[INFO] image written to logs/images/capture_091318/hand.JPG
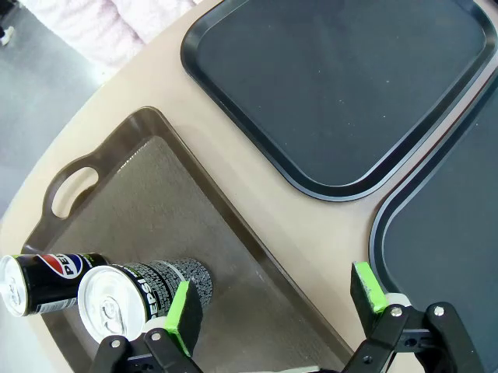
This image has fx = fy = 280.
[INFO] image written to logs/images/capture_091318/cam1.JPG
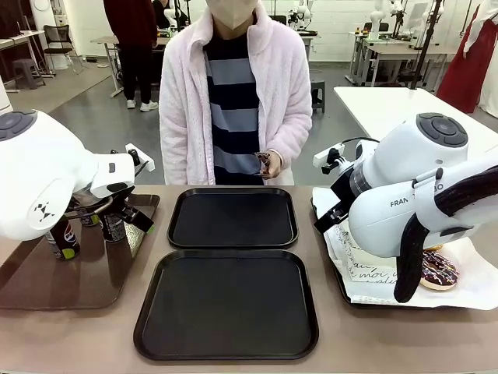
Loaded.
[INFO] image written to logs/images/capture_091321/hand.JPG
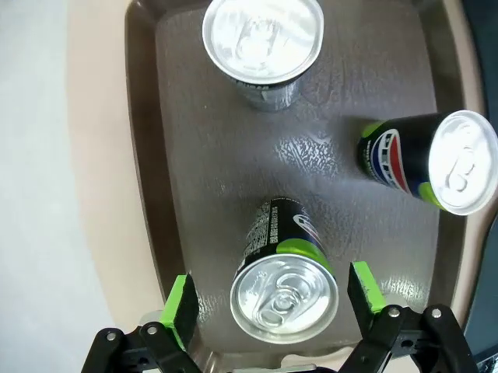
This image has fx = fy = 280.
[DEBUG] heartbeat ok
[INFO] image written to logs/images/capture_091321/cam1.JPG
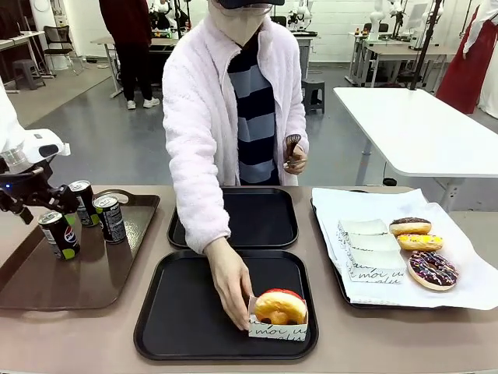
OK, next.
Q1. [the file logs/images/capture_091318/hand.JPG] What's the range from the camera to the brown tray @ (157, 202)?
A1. Around 10.6 in.

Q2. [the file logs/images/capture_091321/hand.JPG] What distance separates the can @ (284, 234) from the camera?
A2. Around 5.7 in.

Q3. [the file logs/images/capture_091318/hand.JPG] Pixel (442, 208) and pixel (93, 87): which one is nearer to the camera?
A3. Pixel (442, 208).

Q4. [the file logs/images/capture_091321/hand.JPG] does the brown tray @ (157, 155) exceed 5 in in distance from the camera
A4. Yes.

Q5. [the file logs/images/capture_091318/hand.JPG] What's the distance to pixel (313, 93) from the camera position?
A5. Around 9.9 in.

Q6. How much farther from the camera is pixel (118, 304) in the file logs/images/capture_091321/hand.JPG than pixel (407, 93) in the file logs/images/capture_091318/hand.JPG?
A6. 1.9 in.

